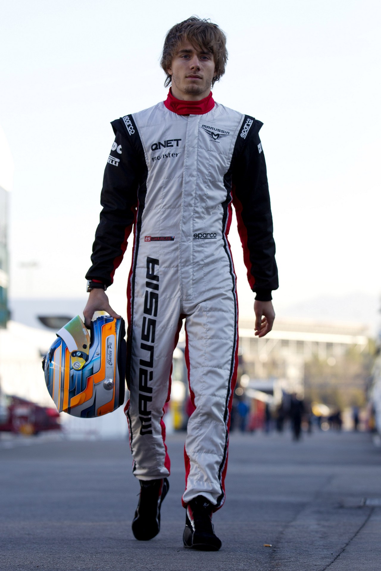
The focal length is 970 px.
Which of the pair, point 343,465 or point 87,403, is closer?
point 87,403

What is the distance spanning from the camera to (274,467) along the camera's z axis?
1266cm

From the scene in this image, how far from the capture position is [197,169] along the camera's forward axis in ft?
13.5

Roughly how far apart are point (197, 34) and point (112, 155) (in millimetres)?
643

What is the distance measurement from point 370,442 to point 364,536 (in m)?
25.0

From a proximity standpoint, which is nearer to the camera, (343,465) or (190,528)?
(190,528)

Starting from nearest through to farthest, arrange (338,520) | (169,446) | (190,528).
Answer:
(190,528) < (338,520) < (169,446)

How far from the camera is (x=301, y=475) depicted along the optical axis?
10.7 meters

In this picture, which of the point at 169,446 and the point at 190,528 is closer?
the point at 190,528

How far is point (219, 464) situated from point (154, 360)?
510 millimetres

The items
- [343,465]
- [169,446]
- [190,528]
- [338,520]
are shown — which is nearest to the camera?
[190,528]

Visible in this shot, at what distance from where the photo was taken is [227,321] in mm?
4043

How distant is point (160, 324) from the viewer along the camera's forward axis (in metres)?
4.06

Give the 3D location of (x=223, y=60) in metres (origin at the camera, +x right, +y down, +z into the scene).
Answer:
(0.15, -1.00, 4.29)

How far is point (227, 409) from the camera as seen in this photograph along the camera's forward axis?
13.3 feet

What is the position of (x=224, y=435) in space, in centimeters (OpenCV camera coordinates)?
(14, 63, 404)

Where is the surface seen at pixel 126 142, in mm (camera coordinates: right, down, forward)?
(-278, -628, 4238)

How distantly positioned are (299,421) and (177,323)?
26576mm

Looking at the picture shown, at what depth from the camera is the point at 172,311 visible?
405 cm

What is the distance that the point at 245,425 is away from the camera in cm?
4353

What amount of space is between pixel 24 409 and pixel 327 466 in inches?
655

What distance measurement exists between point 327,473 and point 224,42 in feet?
25.0

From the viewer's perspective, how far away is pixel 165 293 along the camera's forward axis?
4.05m
